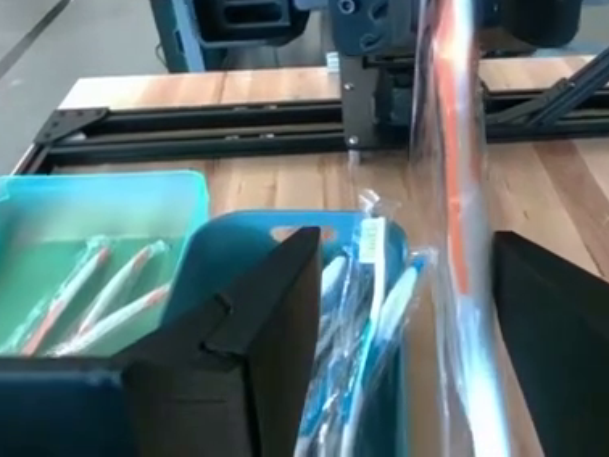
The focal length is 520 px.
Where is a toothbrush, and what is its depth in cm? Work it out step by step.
Position in the image: (118, 287)
Edge pixels: (75, 330), (160, 242)
Span in pixels = sqrt((160 - 75)^2 + (330 - 242)^2) = 122 px
Physical span: about 9.2 cm
Depth = focal length * physical span / span in pixels = 520 * 9.2 / 122 = 39.2 cm
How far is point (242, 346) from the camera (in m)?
0.061
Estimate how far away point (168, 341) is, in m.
0.062
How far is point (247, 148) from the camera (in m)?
0.538
